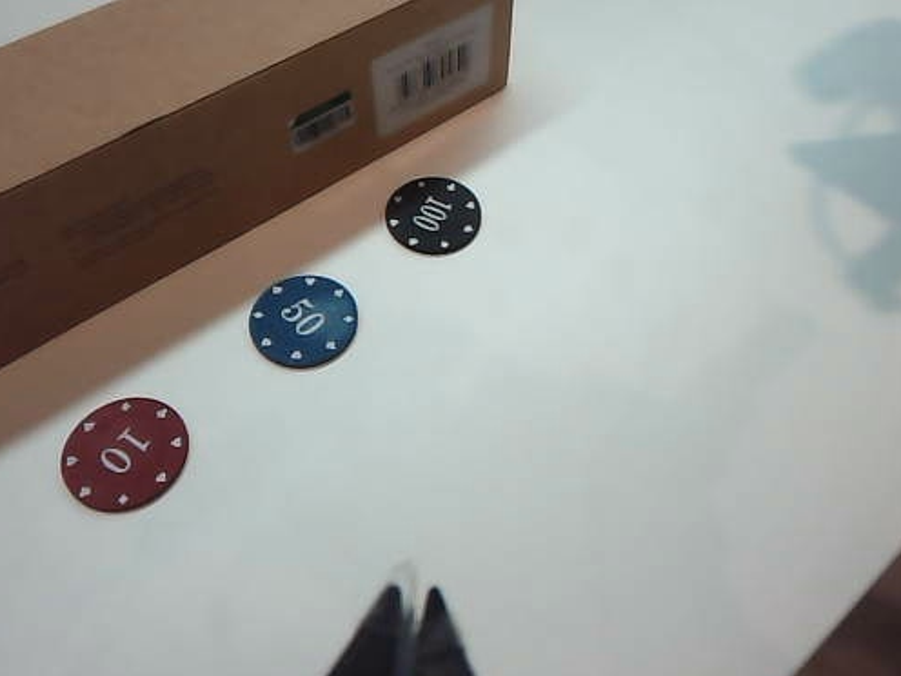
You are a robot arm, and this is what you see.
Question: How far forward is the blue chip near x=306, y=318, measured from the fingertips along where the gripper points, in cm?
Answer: 19.2 centimetres

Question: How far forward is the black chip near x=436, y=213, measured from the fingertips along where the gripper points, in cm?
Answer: 24.1 centimetres

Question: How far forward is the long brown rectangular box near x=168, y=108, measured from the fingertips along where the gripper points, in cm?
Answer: 19.5 centimetres

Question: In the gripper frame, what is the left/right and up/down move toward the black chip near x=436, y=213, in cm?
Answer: left: 1.4 centimetres; down: 5.4 centimetres

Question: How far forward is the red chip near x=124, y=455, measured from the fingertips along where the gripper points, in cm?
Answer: 14.2 centimetres

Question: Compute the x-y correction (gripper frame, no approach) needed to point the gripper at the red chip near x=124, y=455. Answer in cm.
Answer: left: 11.0 centimetres; down: 9.6 centimetres

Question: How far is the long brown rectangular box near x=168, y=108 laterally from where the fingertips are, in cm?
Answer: left: 9.6 centimetres

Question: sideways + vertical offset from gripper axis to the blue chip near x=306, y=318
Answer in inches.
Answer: left: 2.3 inches; down: 2.9 inches

